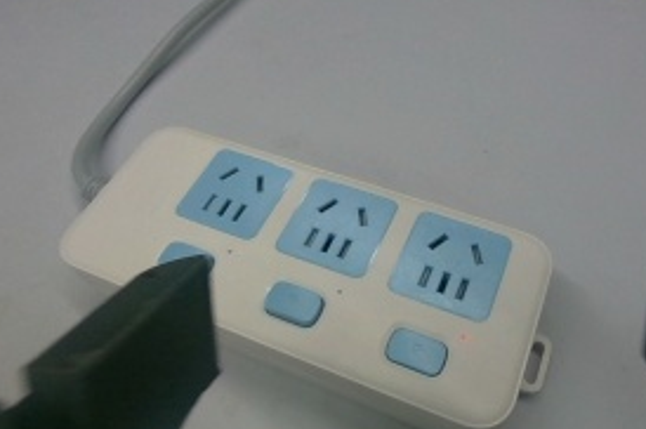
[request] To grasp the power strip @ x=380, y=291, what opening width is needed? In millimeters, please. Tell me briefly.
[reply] A grasp on the power strip @ x=380, y=291 requires a jaw opening of about 71 mm.
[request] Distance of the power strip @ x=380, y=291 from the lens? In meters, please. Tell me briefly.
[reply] Relative to the camera, the power strip @ x=380, y=291 sits at a depth of 0.166 m.
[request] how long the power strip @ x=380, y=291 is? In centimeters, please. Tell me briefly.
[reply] The longest side of the power strip @ x=380, y=291 is approximately 17.4 cm.
